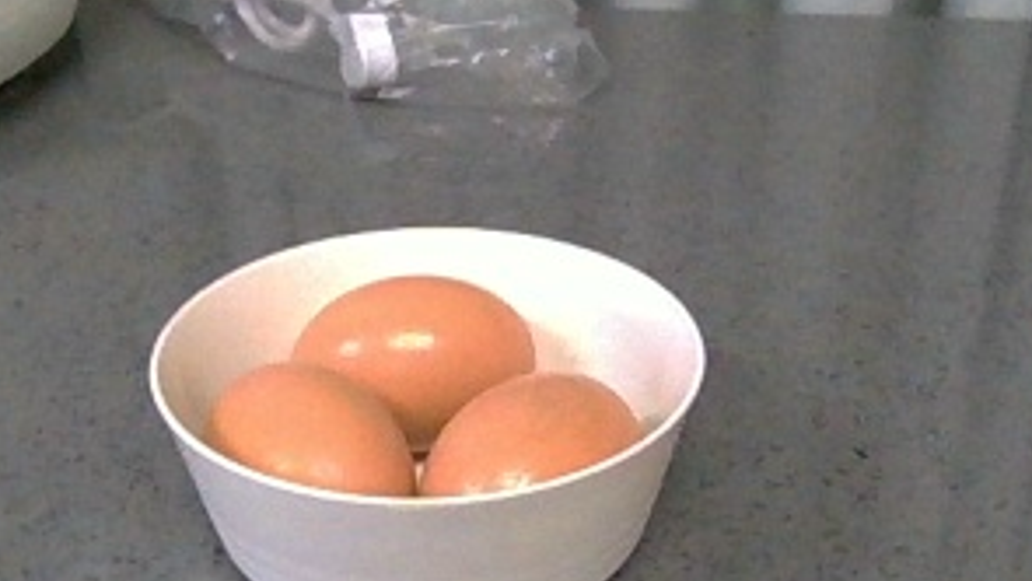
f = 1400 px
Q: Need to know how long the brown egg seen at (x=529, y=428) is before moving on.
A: About 43 millimetres, I think.
